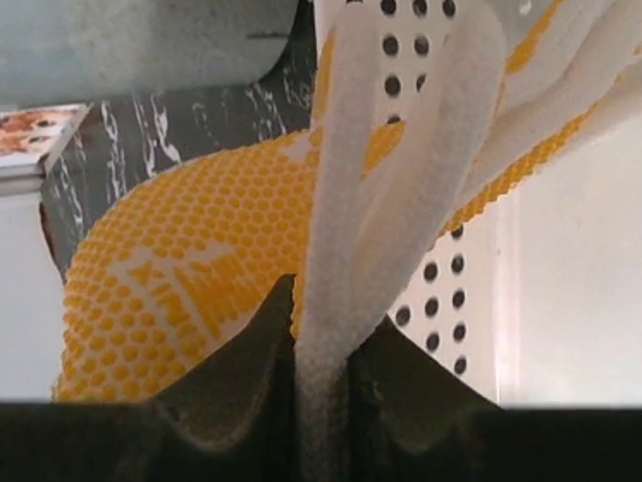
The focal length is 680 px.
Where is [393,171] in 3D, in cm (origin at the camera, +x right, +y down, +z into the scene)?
(1.2, -1.2, 11.0)

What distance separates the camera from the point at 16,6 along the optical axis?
286 millimetres

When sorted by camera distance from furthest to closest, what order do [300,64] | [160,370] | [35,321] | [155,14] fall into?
[35,321], [300,64], [155,14], [160,370]

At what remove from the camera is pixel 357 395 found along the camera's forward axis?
0.272 feet

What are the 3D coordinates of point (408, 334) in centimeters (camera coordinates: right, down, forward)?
(3.5, 3.7, 27.0)

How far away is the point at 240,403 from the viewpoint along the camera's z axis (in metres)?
0.079

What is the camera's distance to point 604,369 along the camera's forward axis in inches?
10.17

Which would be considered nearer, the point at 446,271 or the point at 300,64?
the point at 446,271

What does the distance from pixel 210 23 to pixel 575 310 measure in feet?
0.738

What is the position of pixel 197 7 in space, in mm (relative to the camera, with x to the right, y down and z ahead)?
(-62, -117, 333)

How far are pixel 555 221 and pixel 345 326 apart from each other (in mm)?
181

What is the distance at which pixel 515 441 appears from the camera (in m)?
0.032

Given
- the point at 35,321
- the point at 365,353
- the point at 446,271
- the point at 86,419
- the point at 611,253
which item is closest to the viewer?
the point at 86,419

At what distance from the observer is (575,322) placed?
0.867ft

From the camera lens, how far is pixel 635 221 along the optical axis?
235mm

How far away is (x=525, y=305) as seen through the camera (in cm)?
28.2

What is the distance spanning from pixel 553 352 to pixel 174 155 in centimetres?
34.9

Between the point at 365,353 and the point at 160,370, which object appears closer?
the point at 365,353

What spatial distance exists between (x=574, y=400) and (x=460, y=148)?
200 mm

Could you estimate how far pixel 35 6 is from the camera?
0.294 metres

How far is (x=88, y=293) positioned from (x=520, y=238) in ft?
0.593

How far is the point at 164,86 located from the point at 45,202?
20.77 inches
